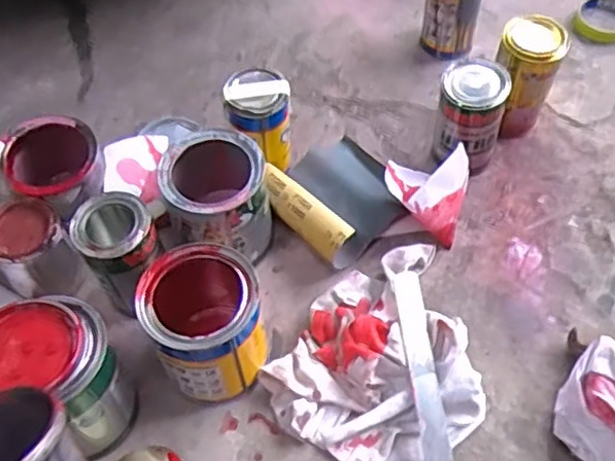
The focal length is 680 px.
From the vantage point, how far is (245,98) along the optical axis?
2.332 ft

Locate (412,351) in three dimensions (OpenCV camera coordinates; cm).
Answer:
(9.7, 11.1, 61.8)

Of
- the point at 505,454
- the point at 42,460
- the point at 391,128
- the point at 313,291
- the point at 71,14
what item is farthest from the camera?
the point at 71,14

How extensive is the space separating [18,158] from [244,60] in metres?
0.335

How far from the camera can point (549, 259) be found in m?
0.740

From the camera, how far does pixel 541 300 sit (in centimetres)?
71.2

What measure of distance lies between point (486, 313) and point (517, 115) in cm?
24.7

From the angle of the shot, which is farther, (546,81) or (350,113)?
(350,113)

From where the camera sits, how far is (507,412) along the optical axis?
0.641m

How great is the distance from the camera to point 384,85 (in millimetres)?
885

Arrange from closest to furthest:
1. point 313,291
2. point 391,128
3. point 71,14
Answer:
point 313,291 → point 391,128 → point 71,14

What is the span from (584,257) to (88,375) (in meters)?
0.523

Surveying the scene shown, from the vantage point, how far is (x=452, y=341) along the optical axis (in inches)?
23.98

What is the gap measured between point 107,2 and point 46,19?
8.4cm

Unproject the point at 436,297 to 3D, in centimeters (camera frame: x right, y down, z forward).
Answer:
(13.8, 7.2, 71.7)

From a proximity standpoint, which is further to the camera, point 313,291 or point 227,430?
point 313,291

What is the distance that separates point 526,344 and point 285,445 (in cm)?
26.4

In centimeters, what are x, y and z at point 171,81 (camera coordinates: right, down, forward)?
(-17.7, -19.4, 88.8)

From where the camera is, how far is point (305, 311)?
717 millimetres

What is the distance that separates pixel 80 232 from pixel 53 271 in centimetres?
7.6

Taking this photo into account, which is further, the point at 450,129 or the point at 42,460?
the point at 450,129

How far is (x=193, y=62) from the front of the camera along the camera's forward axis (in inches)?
35.53

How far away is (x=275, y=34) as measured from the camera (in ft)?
3.082
